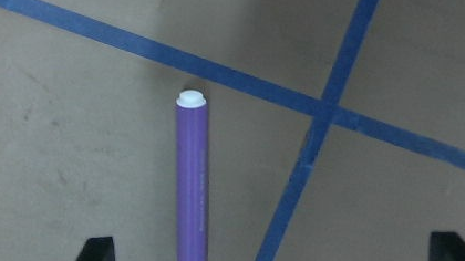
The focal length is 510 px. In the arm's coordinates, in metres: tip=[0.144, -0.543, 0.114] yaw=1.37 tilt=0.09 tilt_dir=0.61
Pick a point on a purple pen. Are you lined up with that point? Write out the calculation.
Purple pen: pixel (193, 112)
Going straight down, the gripper lands at: (238, 130)
Error right in the image ≈ -0.024 m
Error up in the image ≈ 0.014 m
Image right, in the arm's axes = (cos(yaw), sin(yaw)) = (cos(1.37), sin(1.37)) = (0.199, 0.980)
Image up, in the arm's axes = (-sin(yaw), cos(yaw)) = (-0.980, 0.199)
Move = error right × image right + error up × image up = -0.024 × (0.199, 0.980) + 0.014 × (-0.980, 0.199) = (-0.018, -0.021) m
New position = tip + move = (0.144, -0.543) + (-0.018, -0.021) = (0.126, -0.564) m
Distance to move = √((-0.018)² + (-0.021)²) = 0.028 m
Lined up (within 0.02 m)? 0.028 ≥ 0.02, so no
